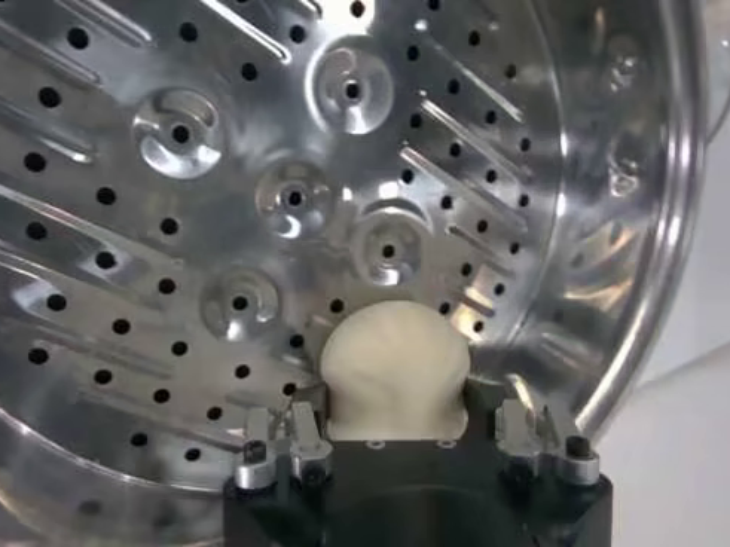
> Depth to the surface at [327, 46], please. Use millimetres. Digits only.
201
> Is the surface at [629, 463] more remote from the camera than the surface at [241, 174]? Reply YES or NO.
YES.
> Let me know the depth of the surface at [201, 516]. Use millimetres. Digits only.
225
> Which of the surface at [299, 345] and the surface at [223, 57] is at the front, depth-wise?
surface at [223, 57]
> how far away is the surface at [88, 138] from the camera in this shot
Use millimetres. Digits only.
183
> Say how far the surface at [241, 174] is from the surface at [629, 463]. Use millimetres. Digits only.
412
